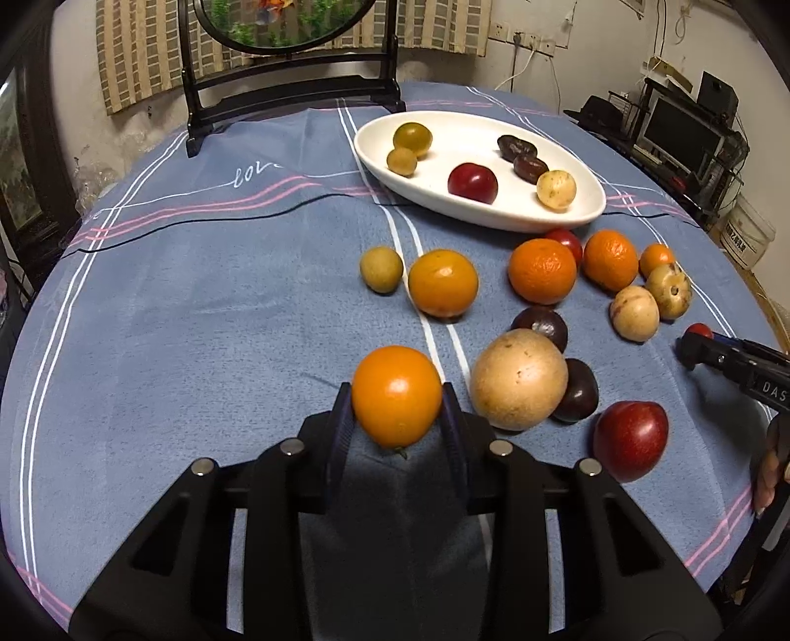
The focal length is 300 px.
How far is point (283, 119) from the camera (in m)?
0.39
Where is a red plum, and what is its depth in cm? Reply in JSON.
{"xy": [631, 439], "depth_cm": 9.2}
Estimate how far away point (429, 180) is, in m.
0.26
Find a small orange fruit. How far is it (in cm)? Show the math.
Position in the image: (396, 392)
Endpoints: (351, 397), (442, 397)
Apparent size = 442 - 351 = 91 px
True size ≈ 3.3 cm
Depth = focal length · true size / apparent size = 300 · 3.3 / 91 = 10.9 cm
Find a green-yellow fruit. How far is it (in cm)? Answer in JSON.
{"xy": [413, 138], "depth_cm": 26.0}
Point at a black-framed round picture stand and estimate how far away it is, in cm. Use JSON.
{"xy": [292, 94], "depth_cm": 38.8}
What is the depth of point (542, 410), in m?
0.11
